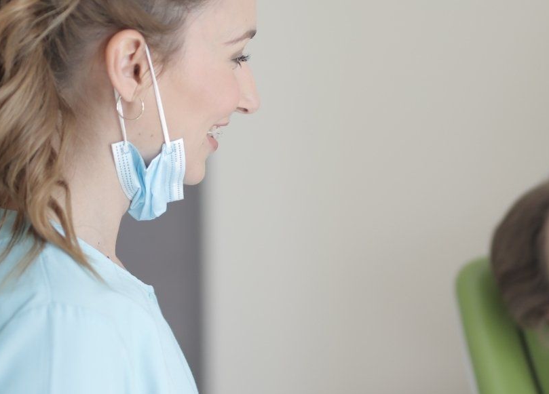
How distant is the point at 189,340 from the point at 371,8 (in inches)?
31.3

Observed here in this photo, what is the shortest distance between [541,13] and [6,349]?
2.01 m

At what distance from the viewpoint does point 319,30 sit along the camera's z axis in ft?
8.38

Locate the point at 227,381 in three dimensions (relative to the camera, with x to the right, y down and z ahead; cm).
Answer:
(-10, 38, 260)

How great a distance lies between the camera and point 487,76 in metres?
2.65

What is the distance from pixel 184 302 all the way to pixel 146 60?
5.55ft

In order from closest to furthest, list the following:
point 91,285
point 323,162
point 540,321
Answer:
1. point 91,285
2. point 540,321
3. point 323,162

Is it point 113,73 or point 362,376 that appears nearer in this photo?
point 113,73

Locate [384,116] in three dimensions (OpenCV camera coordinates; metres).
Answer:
(0.23, -0.17, 2.61)

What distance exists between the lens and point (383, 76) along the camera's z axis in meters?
2.60

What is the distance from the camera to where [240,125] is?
8.35 feet

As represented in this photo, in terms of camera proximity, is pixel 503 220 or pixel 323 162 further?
pixel 323 162

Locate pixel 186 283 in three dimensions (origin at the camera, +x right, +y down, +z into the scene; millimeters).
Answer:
(-182, 181, 2628)

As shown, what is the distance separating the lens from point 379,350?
266 centimetres

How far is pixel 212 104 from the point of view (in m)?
1.02

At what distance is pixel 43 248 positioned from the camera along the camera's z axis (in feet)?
3.08

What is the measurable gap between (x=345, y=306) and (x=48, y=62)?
175cm

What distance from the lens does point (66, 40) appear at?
3.16ft

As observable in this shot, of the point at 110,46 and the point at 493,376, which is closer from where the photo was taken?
the point at 110,46

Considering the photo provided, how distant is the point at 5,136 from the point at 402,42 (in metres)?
1.74

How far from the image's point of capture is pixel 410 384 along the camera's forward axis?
2.68 m

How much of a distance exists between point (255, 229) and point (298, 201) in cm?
11

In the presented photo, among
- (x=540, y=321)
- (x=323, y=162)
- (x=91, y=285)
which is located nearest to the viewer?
(x=91, y=285)
